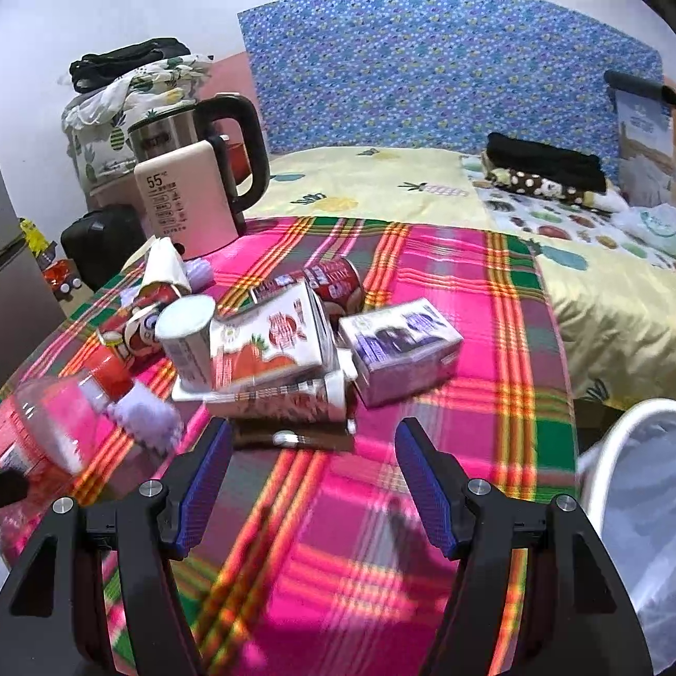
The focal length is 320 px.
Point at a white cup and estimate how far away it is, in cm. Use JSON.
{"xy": [185, 333], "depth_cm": 20.1}
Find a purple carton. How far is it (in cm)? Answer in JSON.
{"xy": [402, 348], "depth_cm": 19.1}
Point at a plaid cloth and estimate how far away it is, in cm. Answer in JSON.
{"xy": [362, 537], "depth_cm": 14.5}
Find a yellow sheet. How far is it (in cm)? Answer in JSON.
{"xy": [369, 176], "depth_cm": 89.7}
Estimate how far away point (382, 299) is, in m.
0.288
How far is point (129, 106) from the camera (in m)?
0.683
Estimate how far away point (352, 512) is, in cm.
15.6
